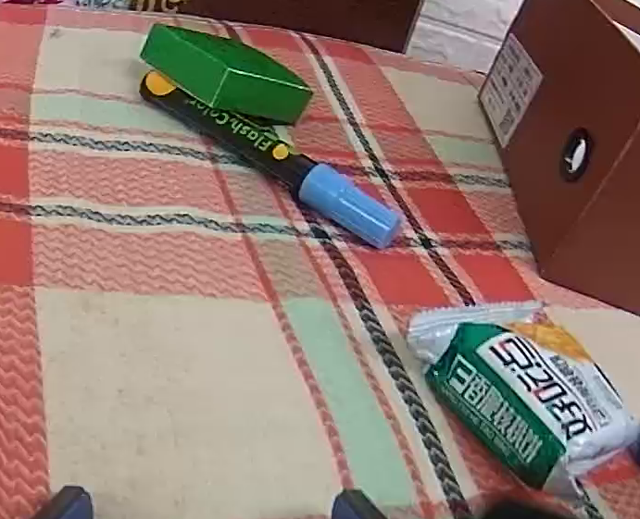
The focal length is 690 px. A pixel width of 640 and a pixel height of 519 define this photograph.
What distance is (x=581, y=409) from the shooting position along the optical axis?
0.646 ft

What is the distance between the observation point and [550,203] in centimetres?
31.1

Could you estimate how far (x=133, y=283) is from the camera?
21.2 centimetres

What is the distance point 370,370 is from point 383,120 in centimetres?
18.8

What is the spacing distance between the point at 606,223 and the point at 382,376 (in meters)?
0.13

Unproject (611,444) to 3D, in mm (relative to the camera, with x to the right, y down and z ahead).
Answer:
(94, 55, 200)

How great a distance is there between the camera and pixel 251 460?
0.17 meters

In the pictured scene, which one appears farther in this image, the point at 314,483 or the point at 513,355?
the point at 513,355

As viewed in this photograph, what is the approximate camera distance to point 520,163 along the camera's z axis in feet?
1.16

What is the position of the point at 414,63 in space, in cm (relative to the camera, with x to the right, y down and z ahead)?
(6.7, -13.5, 46.1)

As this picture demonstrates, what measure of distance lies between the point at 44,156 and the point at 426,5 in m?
0.36

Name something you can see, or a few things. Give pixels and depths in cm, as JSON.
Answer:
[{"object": "blue cap", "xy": [351, 205], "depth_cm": 27.5}, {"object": "green box", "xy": [229, 73], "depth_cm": 28.4}]

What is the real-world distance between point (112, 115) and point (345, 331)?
146 mm

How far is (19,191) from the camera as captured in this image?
0.747ft

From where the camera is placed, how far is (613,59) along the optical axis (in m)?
0.28

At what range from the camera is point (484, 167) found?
0.37 m

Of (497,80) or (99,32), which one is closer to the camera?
(99,32)

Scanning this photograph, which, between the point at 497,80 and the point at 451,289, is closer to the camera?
the point at 451,289
